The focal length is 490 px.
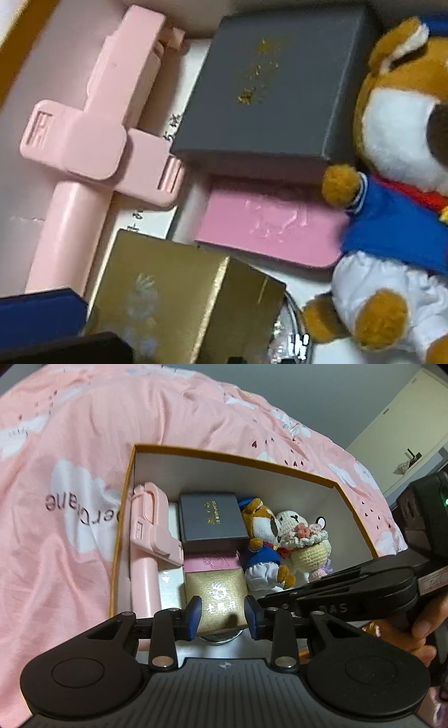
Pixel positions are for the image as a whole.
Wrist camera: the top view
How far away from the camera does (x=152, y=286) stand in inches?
6.83

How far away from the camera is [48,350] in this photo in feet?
0.395

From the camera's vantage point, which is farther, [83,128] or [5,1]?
[5,1]

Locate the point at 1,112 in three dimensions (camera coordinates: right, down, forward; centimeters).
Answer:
(-9.8, -3.3, 20.2)

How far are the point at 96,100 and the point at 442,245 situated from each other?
5.96 inches

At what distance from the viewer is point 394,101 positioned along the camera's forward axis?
0.505ft

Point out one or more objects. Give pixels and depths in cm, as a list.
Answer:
- dark grey box (277, 86): 18.9 cm
- pink box (271, 219): 20.9 cm
- sailor-suited dog plush (429, 179): 15.0 cm
- gold box (165, 298): 16.8 cm
- pink phone-holder stick (99, 139): 20.8 cm

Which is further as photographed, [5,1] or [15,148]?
[5,1]

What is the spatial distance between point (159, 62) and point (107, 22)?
0.037m

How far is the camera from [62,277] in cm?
21.3

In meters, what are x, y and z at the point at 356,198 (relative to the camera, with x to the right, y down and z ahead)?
(0.043, 0.005, 0.157)

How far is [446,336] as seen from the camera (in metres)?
0.140

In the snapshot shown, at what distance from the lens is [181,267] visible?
0.170 metres

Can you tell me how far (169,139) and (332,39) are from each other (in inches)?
3.71

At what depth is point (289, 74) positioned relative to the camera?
0.188m

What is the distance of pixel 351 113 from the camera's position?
0.173 meters

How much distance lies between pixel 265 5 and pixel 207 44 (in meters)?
0.049

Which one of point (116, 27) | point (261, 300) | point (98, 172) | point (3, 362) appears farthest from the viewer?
point (116, 27)
